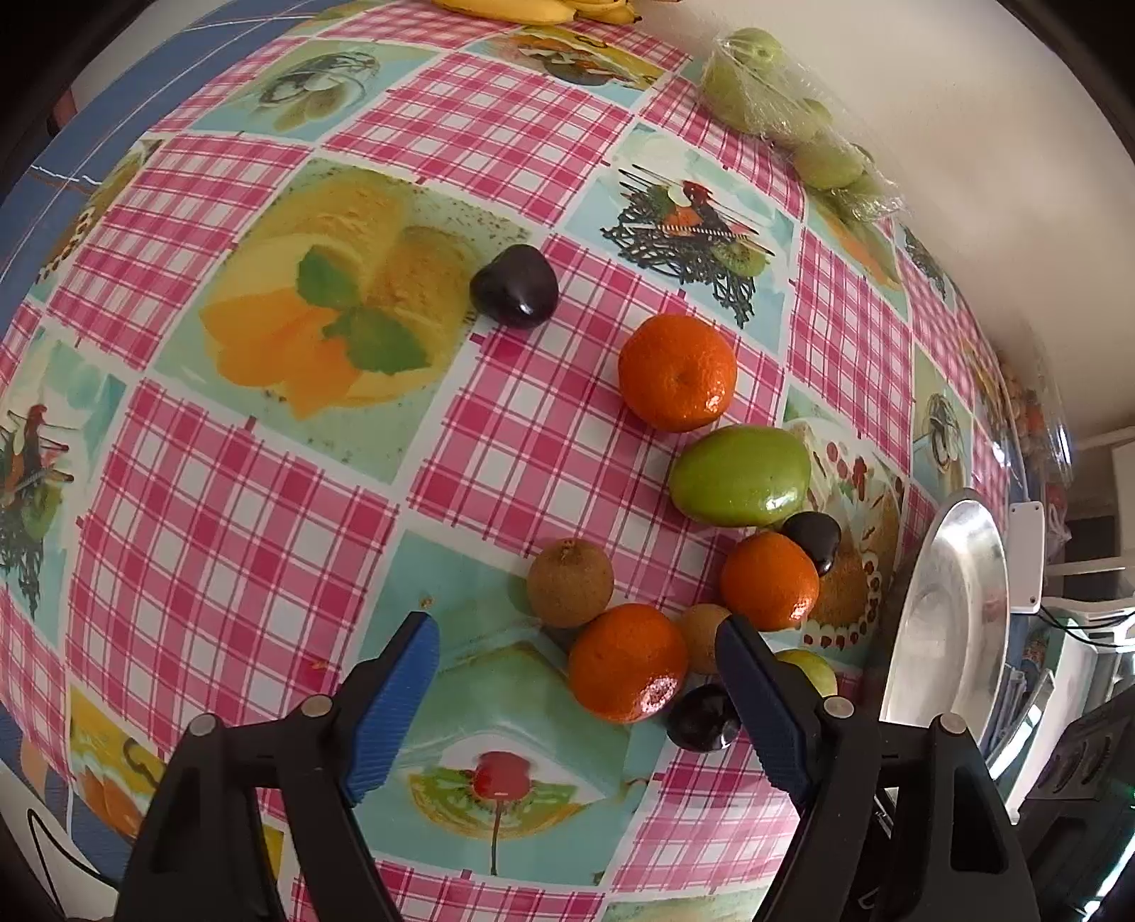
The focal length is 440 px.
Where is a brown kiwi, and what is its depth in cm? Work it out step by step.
Location: (569, 584)
Edge pixels: (569, 538), (569, 629)
Size in the image = 629 − 538 = 91 px
Real size ≈ 2.6 cm
Depth = focal length × real size ÷ size in the image = 440 × 2.6 ÷ 91 = 12.6 cm
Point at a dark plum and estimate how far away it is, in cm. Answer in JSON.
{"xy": [515, 286], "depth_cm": 12.7}
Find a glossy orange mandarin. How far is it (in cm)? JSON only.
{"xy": [628, 664], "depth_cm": 11.4}
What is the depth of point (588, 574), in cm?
12.0
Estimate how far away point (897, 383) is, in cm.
22.6
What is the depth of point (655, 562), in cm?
15.4
